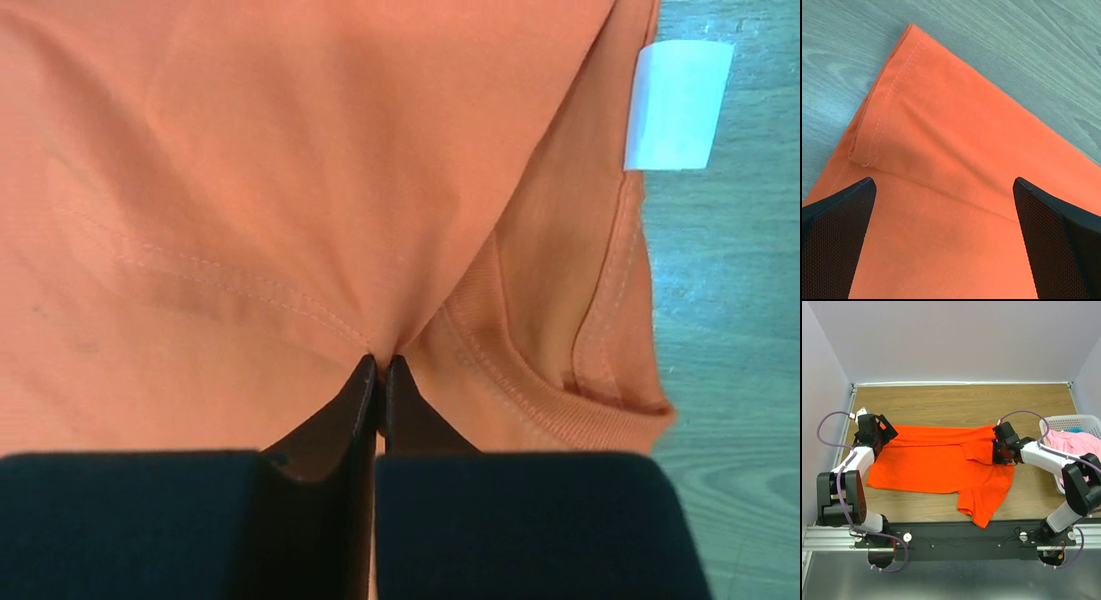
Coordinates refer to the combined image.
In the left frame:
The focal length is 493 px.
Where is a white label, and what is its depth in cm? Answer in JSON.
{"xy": [679, 106], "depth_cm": 11.8}
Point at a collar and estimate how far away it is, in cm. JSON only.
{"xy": [564, 399], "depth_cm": 15.5}
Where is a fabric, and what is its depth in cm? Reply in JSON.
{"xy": [313, 163], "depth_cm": 14.7}
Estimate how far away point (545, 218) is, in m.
0.14
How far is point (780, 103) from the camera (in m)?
0.12
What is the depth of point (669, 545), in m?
0.03
